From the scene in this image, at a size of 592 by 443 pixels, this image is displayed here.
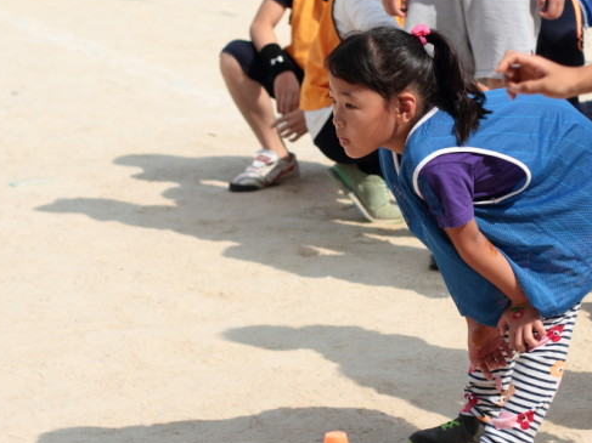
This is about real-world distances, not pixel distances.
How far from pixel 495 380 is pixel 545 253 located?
694 millimetres

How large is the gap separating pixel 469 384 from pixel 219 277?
11.7ft

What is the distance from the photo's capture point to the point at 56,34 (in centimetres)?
2163

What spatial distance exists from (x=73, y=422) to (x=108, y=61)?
455 inches

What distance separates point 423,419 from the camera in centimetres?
825

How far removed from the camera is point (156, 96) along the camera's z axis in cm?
1781

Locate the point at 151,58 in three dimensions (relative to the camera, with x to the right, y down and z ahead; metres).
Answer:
(-1.06, -1.20, 19.79)

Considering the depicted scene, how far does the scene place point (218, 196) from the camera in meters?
13.7

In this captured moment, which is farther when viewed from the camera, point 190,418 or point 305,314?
point 305,314

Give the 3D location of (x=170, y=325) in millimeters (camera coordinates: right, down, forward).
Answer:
(-464, 387, 9985)

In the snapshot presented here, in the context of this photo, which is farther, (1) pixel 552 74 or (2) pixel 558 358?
(2) pixel 558 358

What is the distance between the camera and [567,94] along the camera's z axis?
4.60m

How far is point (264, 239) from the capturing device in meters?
12.1

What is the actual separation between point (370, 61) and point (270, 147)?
7101 mm

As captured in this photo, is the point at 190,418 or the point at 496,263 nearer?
the point at 496,263

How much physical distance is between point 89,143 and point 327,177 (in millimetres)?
2079

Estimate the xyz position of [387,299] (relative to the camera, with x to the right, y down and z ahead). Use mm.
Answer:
(355, 303, 10492)

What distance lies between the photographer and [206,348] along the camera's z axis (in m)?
9.49

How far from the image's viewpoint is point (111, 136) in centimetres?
1600

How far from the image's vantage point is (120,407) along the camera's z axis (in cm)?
854

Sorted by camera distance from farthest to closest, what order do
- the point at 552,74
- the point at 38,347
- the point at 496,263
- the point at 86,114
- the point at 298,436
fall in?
the point at 86,114
the point at 38,347
the point at 298,436
the point at 496,263
the point at 552,74

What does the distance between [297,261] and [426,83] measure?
459 centimetres

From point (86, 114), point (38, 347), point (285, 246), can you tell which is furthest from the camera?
point (86, 114)
